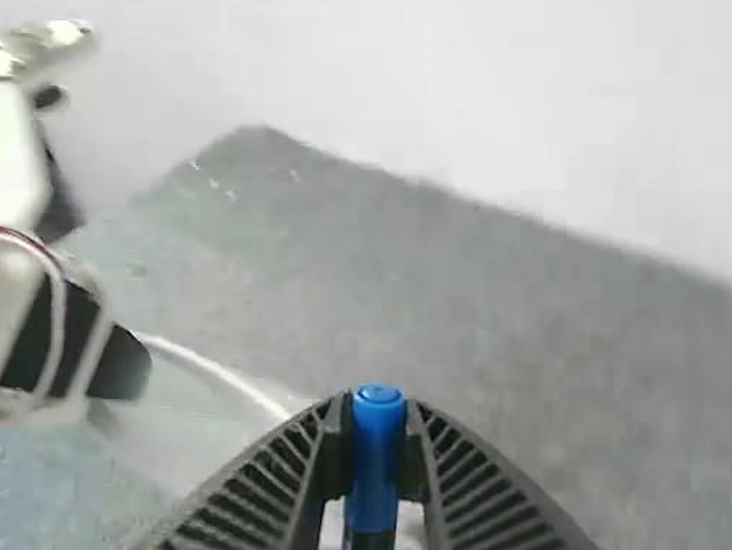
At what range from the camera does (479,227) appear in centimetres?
51.2

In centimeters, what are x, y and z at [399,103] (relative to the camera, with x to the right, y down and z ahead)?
(2.8, -14.3, 54.8)

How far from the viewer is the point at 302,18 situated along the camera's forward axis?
1.837 feet

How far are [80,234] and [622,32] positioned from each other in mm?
477

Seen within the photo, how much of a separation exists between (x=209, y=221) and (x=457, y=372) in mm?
280

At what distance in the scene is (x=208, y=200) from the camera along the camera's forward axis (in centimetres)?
60.9

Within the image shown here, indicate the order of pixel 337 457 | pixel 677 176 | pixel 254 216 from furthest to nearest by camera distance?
pixel 254 216, pixel 677 176, pixel 337 457

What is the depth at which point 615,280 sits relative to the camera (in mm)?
444

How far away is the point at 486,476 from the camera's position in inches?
3.97

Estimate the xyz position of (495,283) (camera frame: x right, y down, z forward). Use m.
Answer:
(0.093, 0.006, 0.466)

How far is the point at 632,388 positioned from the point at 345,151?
1.128 ft

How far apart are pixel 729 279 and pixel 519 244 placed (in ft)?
0.478

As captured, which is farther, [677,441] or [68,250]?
[68,250]

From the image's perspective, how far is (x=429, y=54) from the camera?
49.9 cm

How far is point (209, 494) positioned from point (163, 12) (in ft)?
2.208

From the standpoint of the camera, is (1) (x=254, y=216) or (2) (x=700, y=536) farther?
(1) (x=254, y=216)

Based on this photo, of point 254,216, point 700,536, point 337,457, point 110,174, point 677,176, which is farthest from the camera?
point 110,174

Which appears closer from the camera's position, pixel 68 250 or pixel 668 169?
pixel 668 169

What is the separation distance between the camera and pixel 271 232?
55.8 cm

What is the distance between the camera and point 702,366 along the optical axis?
0.383 meters

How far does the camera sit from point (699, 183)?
1.367ft

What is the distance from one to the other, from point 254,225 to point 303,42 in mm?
164

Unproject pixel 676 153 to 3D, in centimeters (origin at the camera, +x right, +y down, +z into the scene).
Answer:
(20.2, -8.0, 41.5)
